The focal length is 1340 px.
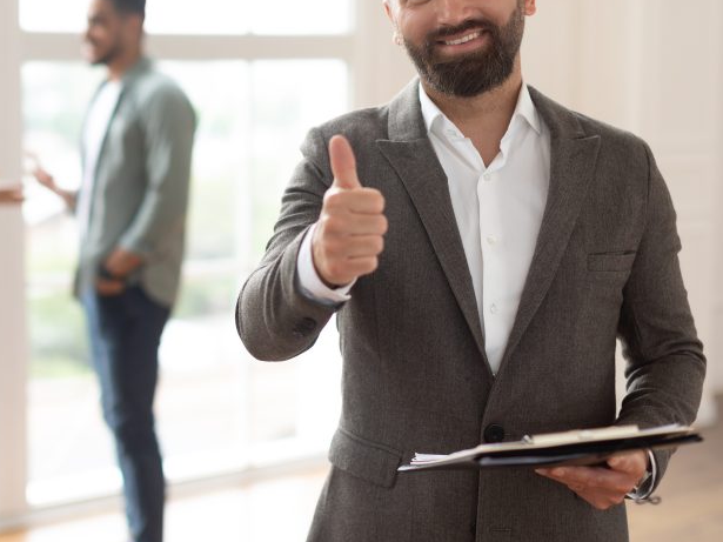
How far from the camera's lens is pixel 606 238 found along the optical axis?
1780mm

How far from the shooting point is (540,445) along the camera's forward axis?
1534mm

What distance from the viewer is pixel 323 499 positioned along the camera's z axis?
6.14ft

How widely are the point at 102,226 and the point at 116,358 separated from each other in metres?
0.37

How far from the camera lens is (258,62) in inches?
193

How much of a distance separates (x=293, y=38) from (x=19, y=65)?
44.3 inches

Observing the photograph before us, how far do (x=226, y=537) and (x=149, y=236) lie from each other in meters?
1.27

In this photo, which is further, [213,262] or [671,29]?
[671,29]

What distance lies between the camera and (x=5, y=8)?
4.21 metres

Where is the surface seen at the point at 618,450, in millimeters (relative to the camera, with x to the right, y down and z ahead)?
(301, 211, 1594)

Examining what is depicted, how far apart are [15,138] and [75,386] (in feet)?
9.99

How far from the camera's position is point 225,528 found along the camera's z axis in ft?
14.7

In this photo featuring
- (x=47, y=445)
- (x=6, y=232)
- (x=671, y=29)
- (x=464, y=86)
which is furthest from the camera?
(x=47, y=445)

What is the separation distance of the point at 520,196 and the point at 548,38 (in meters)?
4.02

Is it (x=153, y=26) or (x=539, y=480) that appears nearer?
(x=539, y=480)

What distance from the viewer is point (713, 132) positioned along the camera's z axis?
600 cm

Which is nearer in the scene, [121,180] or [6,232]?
[121,180]

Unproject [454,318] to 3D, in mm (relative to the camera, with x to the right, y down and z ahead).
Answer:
(119, 60, 1732)

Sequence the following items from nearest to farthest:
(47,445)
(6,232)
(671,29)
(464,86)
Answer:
(464,86)
(6,232)
(671,29)
(47,445)

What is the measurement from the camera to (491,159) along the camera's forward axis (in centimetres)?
183

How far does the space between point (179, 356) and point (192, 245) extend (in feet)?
3.95

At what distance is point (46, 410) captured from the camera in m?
7.14

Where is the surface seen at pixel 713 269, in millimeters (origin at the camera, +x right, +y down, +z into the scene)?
(1595, -6, 6193)
